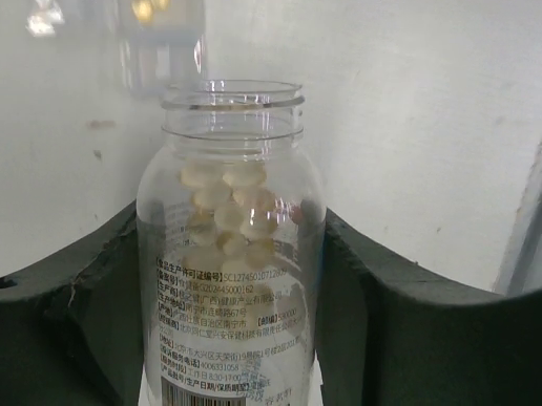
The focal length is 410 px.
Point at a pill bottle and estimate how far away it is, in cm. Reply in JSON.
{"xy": [232, 207], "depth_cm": 9.4}
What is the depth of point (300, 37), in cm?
20.5
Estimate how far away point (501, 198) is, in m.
0.219
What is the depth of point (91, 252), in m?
0.093
